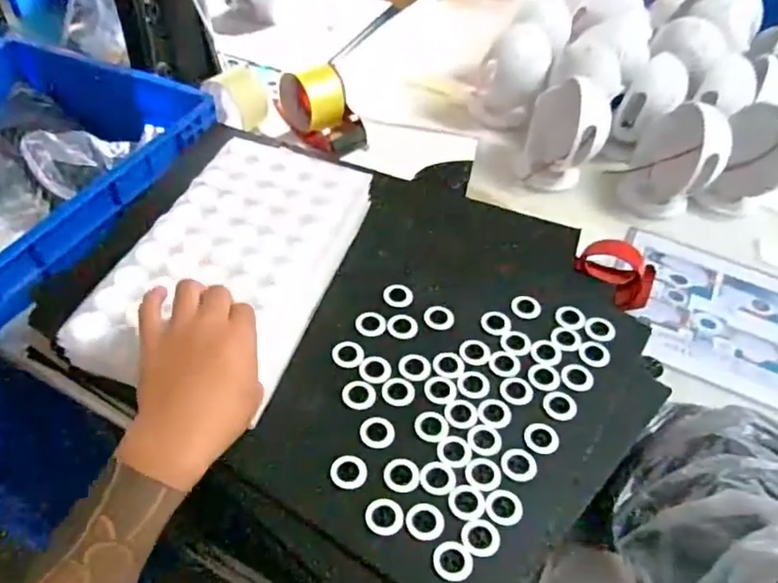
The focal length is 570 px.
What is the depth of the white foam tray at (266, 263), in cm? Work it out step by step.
Opposite edges: (261, 143), (133, 387)
Real size ≈ 26.5 cm
Size in pixels = sqrt((261 - 133)^2 + (387 - 143)^2) = 276 px
Depth = focal length * real size / size in pixels = 570 * 26.5 / 276 = 54.7 cm
